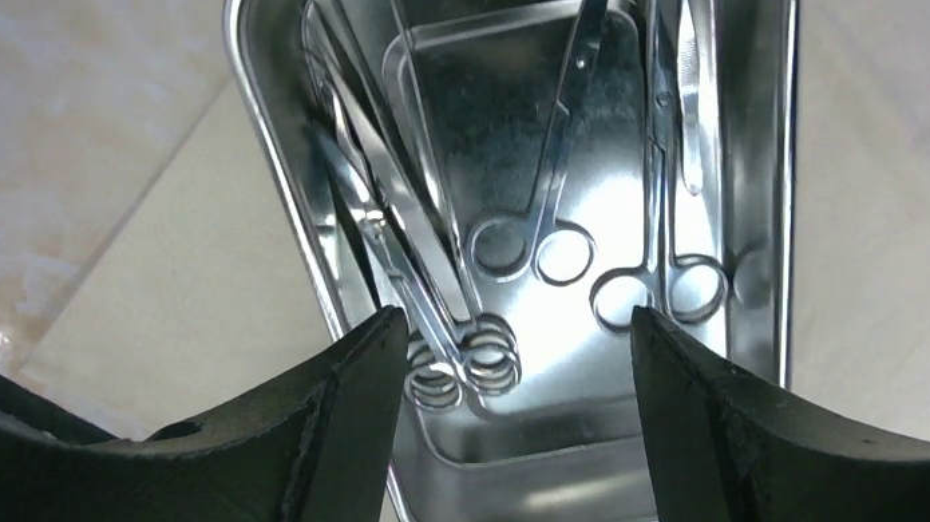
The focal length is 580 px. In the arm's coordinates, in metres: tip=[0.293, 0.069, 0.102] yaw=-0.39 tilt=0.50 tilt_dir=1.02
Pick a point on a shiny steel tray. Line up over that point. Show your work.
Shiny steel tray: pixel (518, 80)
Spot straight below the gripper: (499, 214)
Error right in the picture ≈ 0.007 m
Error up in the picture ≈ 0.051 m
Picture right, in the arm's axes = (cos(yaw), sin(yaw)) = (cos(-0.39), sin(-0.39)) = (0.925, -0.380)
Picture up, in the arm's axes = (-sin(yaw), cos(yaw)) = (0.380, 0.925)
Move = error right × picture right + error up × picture up = 0.007 × (0.925, -0.380) + 0.051 × (0.380, 0.925) = (0.026, 0.045) m
New position = tip + move = (0.293, 0.069) + (0.026, 0.045) = (0.319, 0.114) m
Distance to move = √(0.026² + 0.045²) = 0.052 m
Already lined up (within 0.02 m)? 0.052 ≥ 0.02, so no
